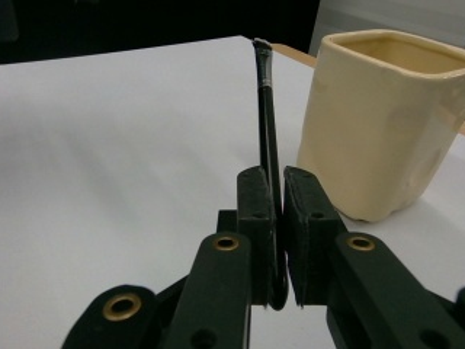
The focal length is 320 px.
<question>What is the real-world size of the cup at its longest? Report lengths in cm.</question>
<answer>About 13.3cm.</answer>
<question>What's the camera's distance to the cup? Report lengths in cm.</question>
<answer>About 15.8cm.</answer>
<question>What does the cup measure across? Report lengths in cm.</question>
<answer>About 9.5cm.</answer>
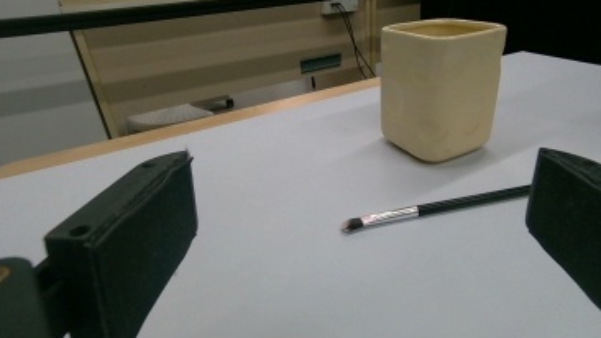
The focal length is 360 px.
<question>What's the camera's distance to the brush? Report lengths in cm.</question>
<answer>About 24.0cm.</answer>
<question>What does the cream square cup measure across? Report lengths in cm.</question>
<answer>About 9.6cm.</answer>
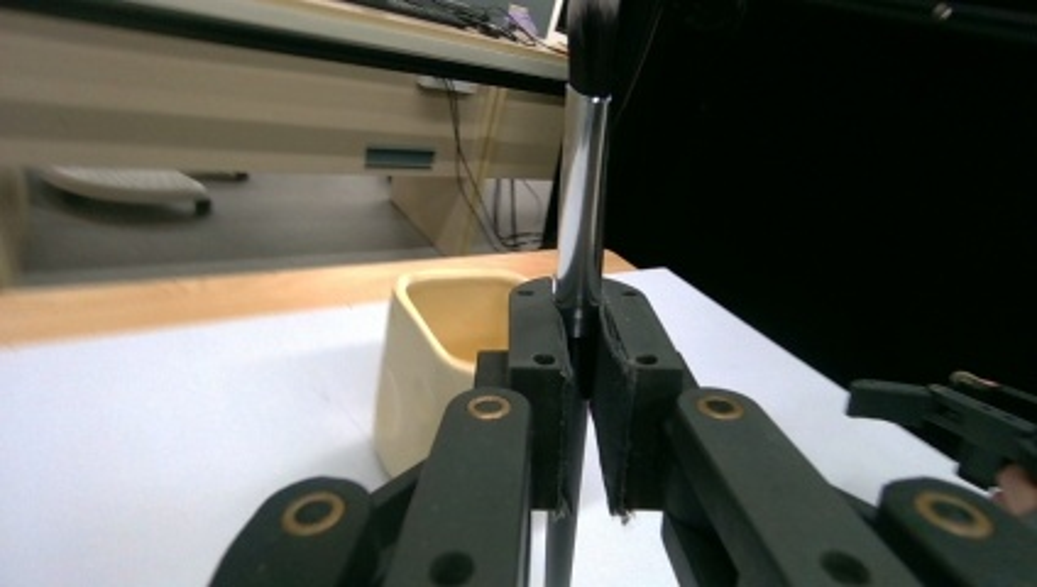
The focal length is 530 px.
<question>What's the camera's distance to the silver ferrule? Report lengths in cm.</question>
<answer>About 9.0cm.</answer>
